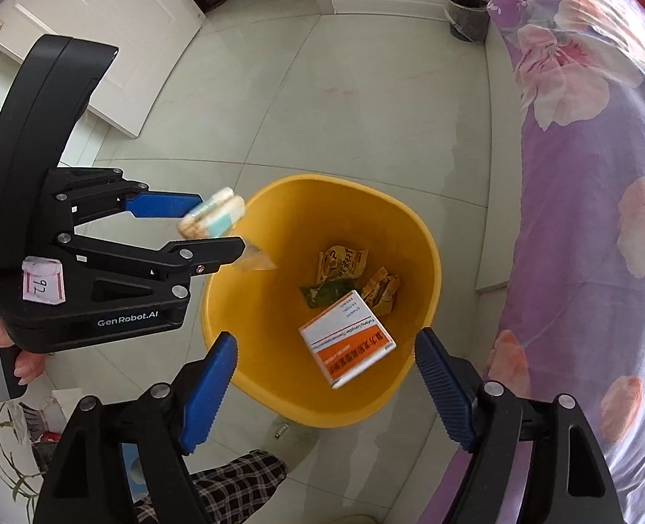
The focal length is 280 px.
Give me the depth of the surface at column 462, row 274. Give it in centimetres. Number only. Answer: 56.5
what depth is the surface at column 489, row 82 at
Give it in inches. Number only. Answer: 23.7
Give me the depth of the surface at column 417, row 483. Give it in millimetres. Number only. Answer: 423
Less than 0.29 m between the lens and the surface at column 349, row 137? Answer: nope
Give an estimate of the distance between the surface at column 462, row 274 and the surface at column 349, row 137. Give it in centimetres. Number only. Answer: 44.8
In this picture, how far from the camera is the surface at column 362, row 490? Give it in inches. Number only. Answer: 20.5
